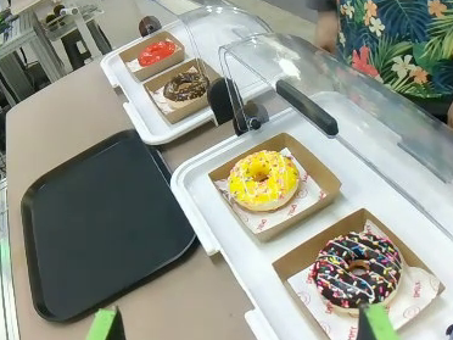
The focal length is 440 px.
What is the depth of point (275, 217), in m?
0.552
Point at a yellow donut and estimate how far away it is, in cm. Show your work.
Pixel: (264, 178)
Opposite edges: (228, 180), (298, 180)
Size in pixels = 298 - 228 = 70 px
True size: about 9.4 cm
Distance from the camera = focal length * true size / size in pixels = 440 * 9.4 / 70 = 59.1 cm
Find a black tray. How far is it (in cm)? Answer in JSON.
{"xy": [105, 223], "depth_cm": 65.3}
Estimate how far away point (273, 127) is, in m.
0.669
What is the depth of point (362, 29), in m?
0.656
